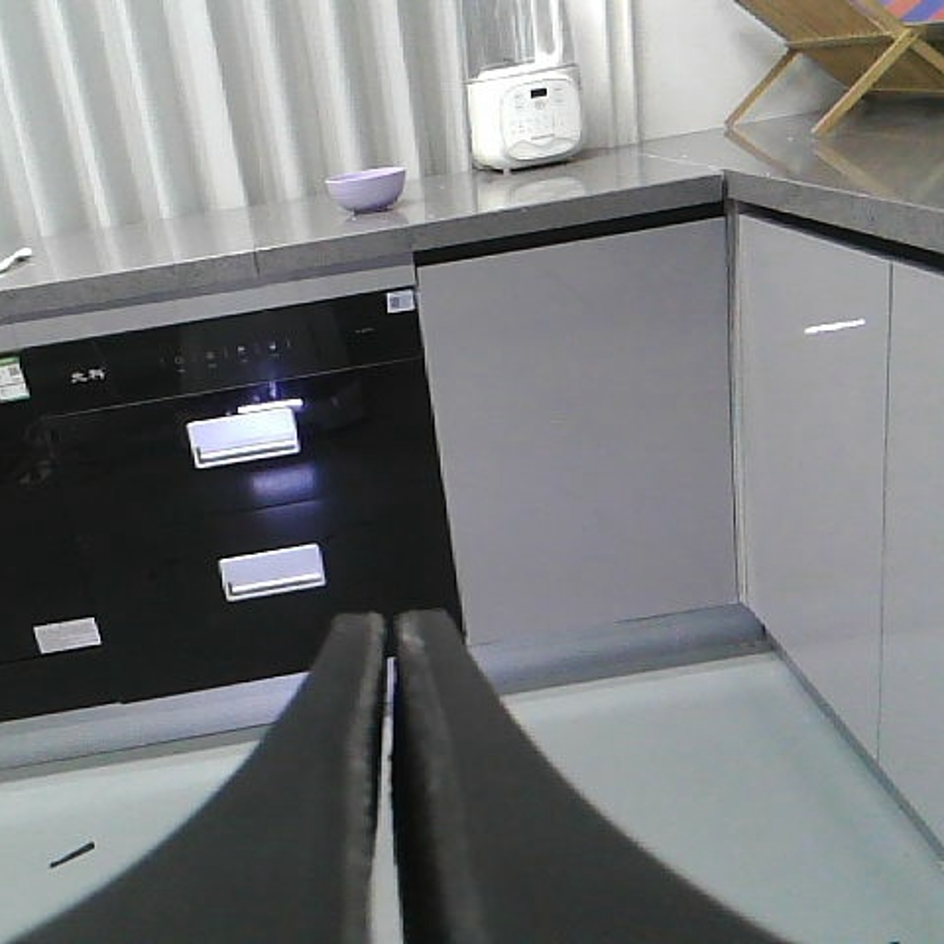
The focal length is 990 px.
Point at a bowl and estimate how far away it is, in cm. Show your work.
Position in the image: (366, 189)
Opposite edges: (330, 196), (404, 186)
Size in the image = √((404 − 330)² + (196 − 186)²) = 75 px
Real size ≈ 12.1 cm
Depth = focal length × real size ÷ size in the image = 990 × 12.1 ÷ 75 = 159.7 cm
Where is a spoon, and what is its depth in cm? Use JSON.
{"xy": [10, 258], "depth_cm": 166.5}
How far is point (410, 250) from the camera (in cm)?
142.4
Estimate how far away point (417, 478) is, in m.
1.571
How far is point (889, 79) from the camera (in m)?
1.653
